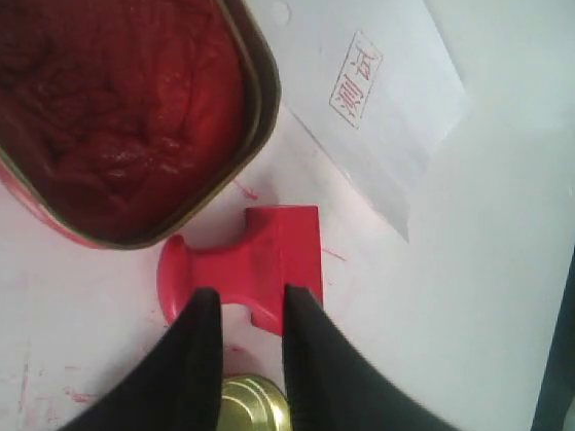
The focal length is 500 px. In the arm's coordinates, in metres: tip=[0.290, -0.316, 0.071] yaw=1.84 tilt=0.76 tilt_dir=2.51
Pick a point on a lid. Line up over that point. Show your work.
Lid: pixel (251, 418)
Going straight down, the gripper lands at: (167, 303)
Gap right in the image ~ 0.035 m
Gap up in the image ~ -0.041 m
Image right, in the arm's axes = (cos(yaw), sin(yaw)) = (cos(1.84), sin(1.84)) = (-0.266, 0.964)
Image up, in the arm's axes = (-sin(yaw), cos(yaw)) = (-0.964, -0.266)
Move = gap right * image right + gap up * image up = 0.035 * (-0.266, 0.964) + (-0.041) * (-0.964, -0.266) = (0.030, 0.045) m
Target = tip + move = (0.290, -0.316) + (0.030, 0.045) = (0.320, -0.271) m
Distance to move = sqrt(0.030**2 + 0.045**2) = 0.054 m
Lined up before the move (within 0.02 m)? 0.054 >= 0.02, so no
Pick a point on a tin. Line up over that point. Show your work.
Tin: pixel (103, 100)
Going straight down, the gripper lands at: (167, 303)
Gap right in the image ~ -0.024 m
Gap up in the image ~ 0.057 m
Image right, in the arm's axes = (cos(yaw), sin(yaw)) = (cos(1.84), sin(1.84)) = (-0.266, 0.964)
Image up, in the arm's axes = (-sin(yaw), cos(yaw)) = (-0.964, -0.266)
Move = gap right * image right + gap up * image up = -0.024 * (-0.266, 0.964) + 0.057 * (-0.964, -0.266) = (-0.049, -0.038) m
Target = tip + move = (0.290, -0.316) + (-0.049, -0.038) = (0.241, -0.354) m
Distance to move = sqrt((-0.049)**2 + (-0.038)**2) = 0.062 m
Lined up before the move (within 0.02 m)? 0.062 >= 0.02, so no
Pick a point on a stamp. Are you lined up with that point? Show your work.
Stamp: pixel (261, 254)
Going straight down, the gripper lands at: (167, 303)
Gap right in the image ~ 0.027 m
Gap up in the image ~ 0.014 m
Image right, in the arm's axes = (cos(yaw), sin(yaw)) = (cos(1.84), sin(1.84)) = (-0.266, 0.964)
Image up, in the arm's axes = (-sin(yaw), cos(yaw)) = (-0.964, -0.266)
Move = gap right * image right + gap up * image up = 0.027 * (-0.266, 0.964) + 0.014 * (-0.964, -0.266) = (-0.021, 0.022) m
Target = tip + move = (0.290, -0.316) + (-0.021, 0.022) = (0.269, -0.294) m
Distance to move = sqrt((-0.021)**2 + 0.022**2) = 0.030 m
Lined up (within 0.02 m)? 0.030 >= 0.02, so no
